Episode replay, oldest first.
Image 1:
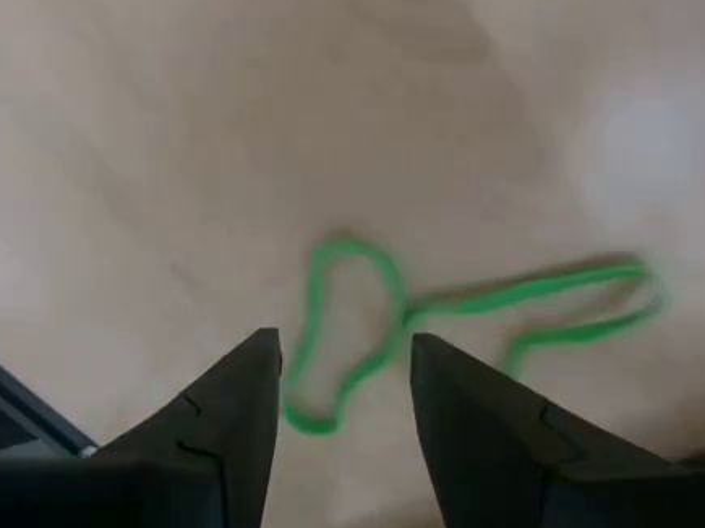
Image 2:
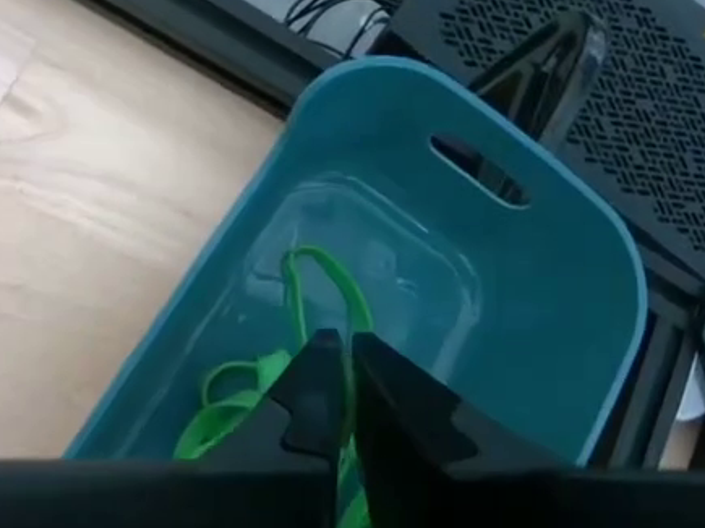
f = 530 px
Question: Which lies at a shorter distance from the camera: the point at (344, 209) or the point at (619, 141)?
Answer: point at (344, 209)

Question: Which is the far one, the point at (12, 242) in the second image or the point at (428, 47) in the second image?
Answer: point at (428, 47) in the second image

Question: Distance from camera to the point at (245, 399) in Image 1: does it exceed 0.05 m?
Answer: yep

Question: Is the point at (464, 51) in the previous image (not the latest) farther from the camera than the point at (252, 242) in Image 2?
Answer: nope

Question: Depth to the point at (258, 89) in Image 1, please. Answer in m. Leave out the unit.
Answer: 0.124

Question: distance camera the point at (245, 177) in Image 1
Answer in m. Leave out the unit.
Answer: 0.135

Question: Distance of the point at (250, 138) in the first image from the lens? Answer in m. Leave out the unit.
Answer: 0.130

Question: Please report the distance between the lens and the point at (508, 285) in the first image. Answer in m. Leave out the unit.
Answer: 0.148

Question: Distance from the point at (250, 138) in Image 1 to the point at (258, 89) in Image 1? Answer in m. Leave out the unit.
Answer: 0.012

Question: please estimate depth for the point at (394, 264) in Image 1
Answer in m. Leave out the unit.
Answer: 0.146

